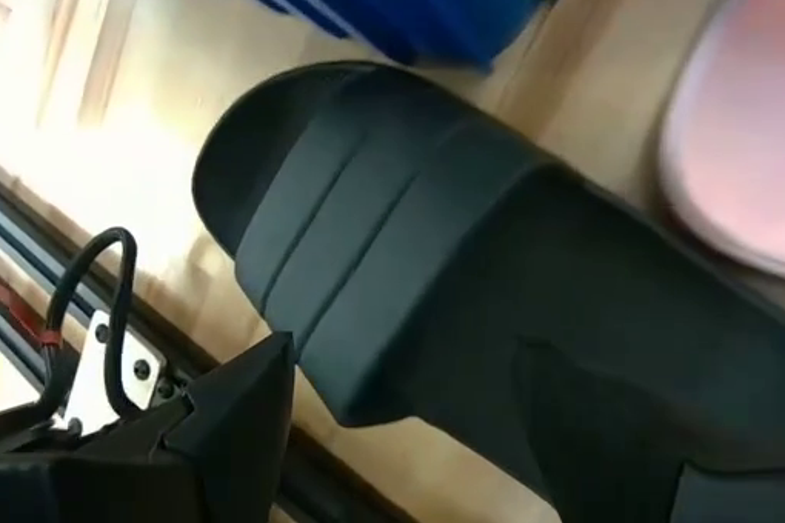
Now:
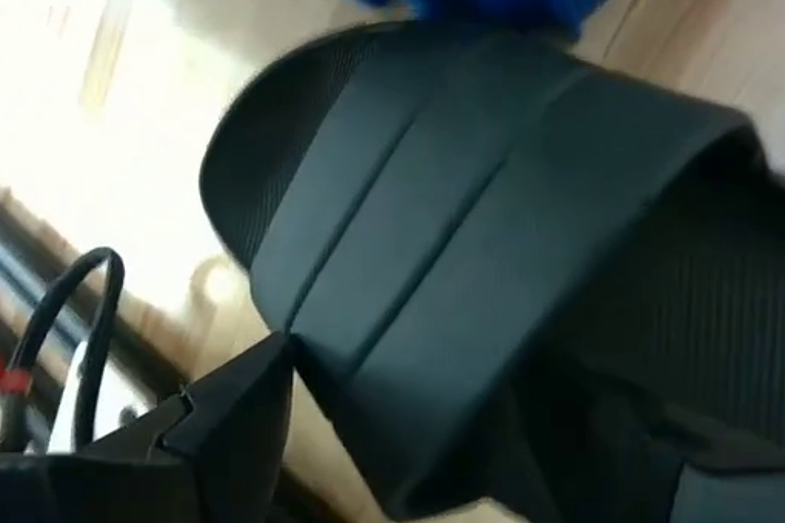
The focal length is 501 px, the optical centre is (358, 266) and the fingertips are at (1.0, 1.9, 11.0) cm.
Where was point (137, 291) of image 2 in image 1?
[142, 265]
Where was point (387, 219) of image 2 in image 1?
[331, 227]
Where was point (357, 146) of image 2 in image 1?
[315, 169]
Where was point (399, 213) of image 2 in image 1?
[340, 221]
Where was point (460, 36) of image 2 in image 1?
[396, 82]
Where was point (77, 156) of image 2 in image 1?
[83, 149]
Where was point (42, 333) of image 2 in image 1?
[65, 302]
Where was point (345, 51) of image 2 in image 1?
[314, 84]
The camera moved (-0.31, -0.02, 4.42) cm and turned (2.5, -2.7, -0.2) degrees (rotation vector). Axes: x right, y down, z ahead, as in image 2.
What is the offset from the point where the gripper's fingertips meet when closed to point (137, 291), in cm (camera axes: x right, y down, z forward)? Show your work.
Match in image 1: (142, 265)
Lens distortion: small
With the camera's turn undone = (142, 265) rotated by (-2.5, 2.7, 0.2) degrees = (169, 286)
Shift in x = 169 - 137 = 32 px
Pixels from centre = 169 - 358 = -189 px
Depth = (focal length * move right - pixels from centre * move ahead) / shift = (501 * (-0.31) - (-189) * 4.42) / 32 = (-155.31 - (-835.38)) / 32 = 680.07 / 32 = 21.3 cm
Right of the camera = (x - centre x) * depth / focal length = (137 - 358) * 21.3 / 501 = -9.4 cm
Down from the camera = (y - centre y) * depth / focal length = (291 - 266) * 21.3 / 501 = 1.1 cm
From the fingertips = (right, down, depth) - fingertips = (-9.4, 1.1, 21.3) - (1.0, 1.9, 11.0) = (-10.4, -0.8, 10.3) cm
Between the fingers? no
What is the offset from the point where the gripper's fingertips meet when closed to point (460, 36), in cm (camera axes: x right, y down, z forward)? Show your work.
Match in image 1: (396, 82)
Lens distortion: small
With the camera's turn undone = (396, 82) rotated by (-2.5, 2.7, 0.2) degrees = (420, 106)
Shift in y = 106 - 36 = 70 px
Pixels from centre = 106 - 266 = -160 px
Depth = (focal length * move down - pixels from centre * move ahead) / shift = (501 * (-0.02) - (-160) * 4.42) / 70 = (-10.02 - (-707.2)) / 70 = 697.18 / 70 = 10.0 cm
Right of the camera = (x - centre x) * depth / focal length = (460 - 358) * 10.0 / 501 = 2.0 cm
Down from the camera = (y - centre y) * depth / focal length = (36 - 266) * 10.0 / 501 = -4.6 cm
From the fingertips = (right, down, depth) - fingertips = (2.0, -4.6, 10.0) - (1.0, 1.9, 11.0) = (1.0, -6.5, -1.0) cm
Between the fingers? no
